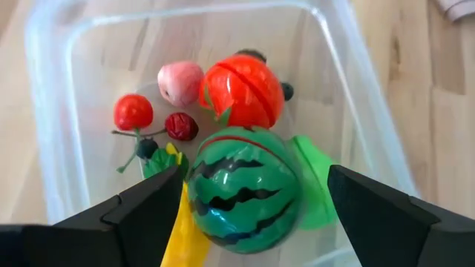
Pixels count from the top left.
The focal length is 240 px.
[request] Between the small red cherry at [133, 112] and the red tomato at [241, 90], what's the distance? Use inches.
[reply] I'd say 2.8 in.
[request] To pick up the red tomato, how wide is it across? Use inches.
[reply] About 2.1 in across.
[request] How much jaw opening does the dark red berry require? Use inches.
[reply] roughly 0.9 in
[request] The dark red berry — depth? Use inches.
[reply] Depth: 6.6 in.
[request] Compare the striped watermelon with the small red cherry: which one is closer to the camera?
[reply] That would be the striped watermelon.
